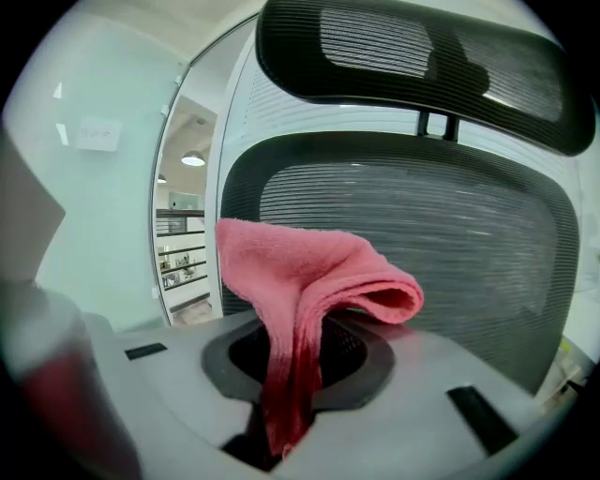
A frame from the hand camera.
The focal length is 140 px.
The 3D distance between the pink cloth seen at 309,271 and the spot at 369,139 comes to 15.4 cm.
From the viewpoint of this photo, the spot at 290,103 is 25.2 cm away.
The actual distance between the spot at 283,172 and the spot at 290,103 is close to 24.0 cm.
